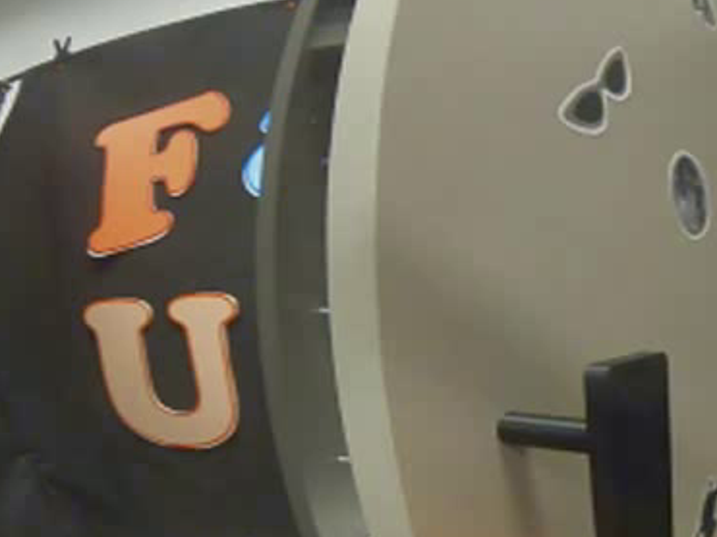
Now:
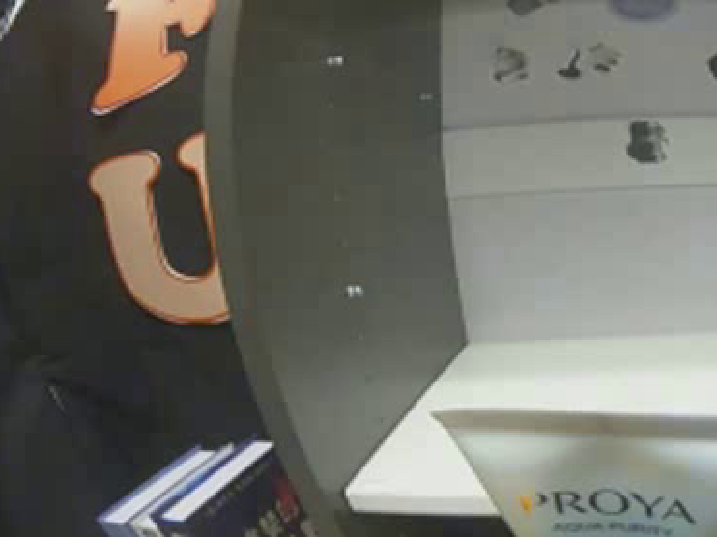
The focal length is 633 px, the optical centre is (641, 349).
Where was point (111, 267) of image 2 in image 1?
[102, 392]
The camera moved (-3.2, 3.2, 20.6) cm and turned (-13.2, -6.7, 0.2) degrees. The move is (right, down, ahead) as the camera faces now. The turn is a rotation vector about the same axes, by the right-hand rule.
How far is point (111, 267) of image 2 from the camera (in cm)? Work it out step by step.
Same point in image 1: (102, 392)
Lens distortion: too large to triangulate
Estimated depth ≈ 69.9 cm
